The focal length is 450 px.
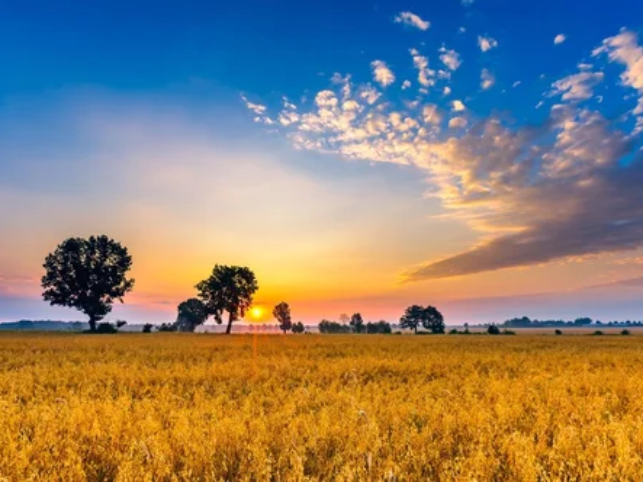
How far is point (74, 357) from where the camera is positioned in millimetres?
20468

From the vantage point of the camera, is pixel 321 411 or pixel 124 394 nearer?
pixel 321 411

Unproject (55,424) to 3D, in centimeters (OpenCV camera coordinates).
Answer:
(-383, 266, 646)

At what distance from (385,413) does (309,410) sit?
1333 mm

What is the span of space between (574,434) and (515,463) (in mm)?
1646

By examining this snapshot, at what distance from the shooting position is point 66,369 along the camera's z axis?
1444 centimetres

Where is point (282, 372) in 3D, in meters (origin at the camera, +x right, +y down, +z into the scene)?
(-1.24, 4.17, 14.25)

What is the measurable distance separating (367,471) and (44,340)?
43.5 metres

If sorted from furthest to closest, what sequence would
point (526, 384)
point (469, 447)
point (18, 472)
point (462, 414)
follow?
point (526, 384) > point (462, 414) > point (469, 447) > point (18, 472)

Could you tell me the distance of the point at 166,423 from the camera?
276 inches

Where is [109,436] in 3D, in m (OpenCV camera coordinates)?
(-2.81, 2.59, 5.94)

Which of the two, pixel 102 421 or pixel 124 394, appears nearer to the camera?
pixel 102 421

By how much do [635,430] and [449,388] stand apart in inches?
170

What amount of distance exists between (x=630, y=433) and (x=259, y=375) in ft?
29.5

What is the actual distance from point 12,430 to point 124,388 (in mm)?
4111

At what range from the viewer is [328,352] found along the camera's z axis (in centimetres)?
2565

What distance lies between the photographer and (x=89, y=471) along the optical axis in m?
4.95

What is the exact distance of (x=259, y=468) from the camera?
4.77 metres

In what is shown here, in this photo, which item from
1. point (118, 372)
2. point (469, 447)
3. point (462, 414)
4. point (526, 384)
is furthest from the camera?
point (118, 372)

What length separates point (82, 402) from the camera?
8.14 meters

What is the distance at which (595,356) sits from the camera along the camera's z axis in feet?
76.2

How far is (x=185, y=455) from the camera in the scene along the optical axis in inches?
210

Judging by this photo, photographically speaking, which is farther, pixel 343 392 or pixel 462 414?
pixel 343 392
